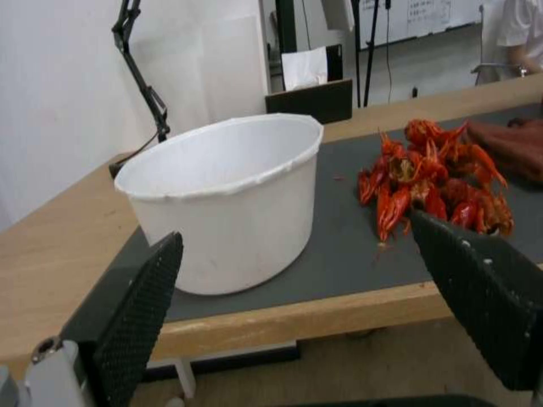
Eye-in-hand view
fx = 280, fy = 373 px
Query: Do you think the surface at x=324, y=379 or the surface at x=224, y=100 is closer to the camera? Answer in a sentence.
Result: Looking at the surface at x=324, y=379 and the surface at x=224, y=100, the camera sits closer to the surface at x=224, y=100.
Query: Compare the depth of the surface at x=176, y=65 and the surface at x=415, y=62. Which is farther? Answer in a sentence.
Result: Of the surface at x=176, y=65 and the surface at x=415, y=62, the one with the larger depth is the surface at x=415, y=62.
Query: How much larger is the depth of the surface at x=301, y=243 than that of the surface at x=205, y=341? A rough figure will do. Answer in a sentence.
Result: The front-to-back separation from the surface at x=205, y=341 back to the surface at x=301, y=243 is 5 cm.
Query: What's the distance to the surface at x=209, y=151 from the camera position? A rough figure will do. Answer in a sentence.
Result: The surface at x=209, y=151 appears at a camera distance of 42 cm.
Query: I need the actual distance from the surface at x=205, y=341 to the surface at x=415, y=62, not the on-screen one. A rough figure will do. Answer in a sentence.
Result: The surface at x=205, y=341 and the surface at x=415, y=62 are 307 cm apart.
